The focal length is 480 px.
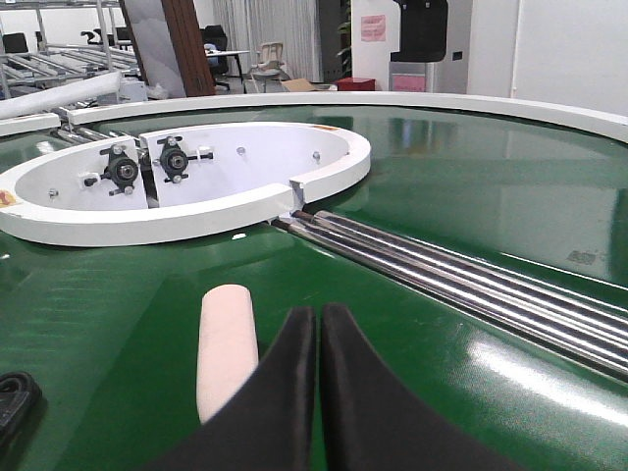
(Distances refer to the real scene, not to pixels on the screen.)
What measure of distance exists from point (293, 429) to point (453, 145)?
1.00 metres

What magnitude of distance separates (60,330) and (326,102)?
1.26 metres

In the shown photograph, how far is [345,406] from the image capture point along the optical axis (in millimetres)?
73

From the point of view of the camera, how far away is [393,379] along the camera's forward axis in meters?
0.08

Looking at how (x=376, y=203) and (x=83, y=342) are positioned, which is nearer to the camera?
(x=83, y=342)

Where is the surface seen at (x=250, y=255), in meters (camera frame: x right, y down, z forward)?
(-0.074, 0.043, 0.569)

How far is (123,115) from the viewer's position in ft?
4.92

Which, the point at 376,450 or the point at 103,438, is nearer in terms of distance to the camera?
the point at 376,450

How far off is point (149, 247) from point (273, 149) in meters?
0.56

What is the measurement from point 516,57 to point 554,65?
24.7cm

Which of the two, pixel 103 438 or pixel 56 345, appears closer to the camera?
pixel 103 438

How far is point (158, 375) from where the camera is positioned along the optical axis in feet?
1.26

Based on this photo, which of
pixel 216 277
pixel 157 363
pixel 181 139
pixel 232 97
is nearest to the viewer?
pixel 157 363

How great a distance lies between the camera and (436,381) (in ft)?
1.17

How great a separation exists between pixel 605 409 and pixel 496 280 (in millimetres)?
179

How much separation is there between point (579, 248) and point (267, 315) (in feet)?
1.17

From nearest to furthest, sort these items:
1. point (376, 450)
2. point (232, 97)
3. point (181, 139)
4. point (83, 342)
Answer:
point (376, 450) → point (83, 342) → point (181, 139) → point (232, 97)

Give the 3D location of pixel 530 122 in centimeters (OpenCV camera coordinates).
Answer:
(51.5, -23.1, 116.7)

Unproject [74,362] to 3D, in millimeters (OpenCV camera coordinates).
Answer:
(-198, 119, 404)

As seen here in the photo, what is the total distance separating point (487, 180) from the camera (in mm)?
785

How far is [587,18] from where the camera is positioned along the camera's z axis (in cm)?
273.8

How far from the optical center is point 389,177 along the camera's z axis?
0.83 m

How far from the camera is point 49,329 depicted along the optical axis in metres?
0.45
